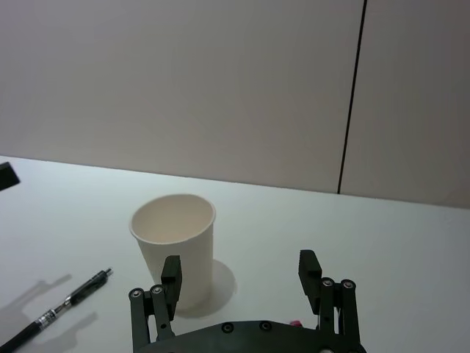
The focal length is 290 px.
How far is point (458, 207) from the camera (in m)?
0.47
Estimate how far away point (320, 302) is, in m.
0.13
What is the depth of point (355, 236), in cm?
41.7
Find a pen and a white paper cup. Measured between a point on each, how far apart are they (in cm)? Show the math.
Pen: at (98, 279), depth ~ 35.9 cm
White paper cup: at (173, 224), depth ~ 33.8 cm
Difference across the image ~ 12.3 cm
Depth difference = 35.9 - 33.8 = 2.1 cm
Total distance = sqrt(difference across the image**2 + depth difference**2) = sqrt(12.3**2 + 2.1**2) = 12.5 cm
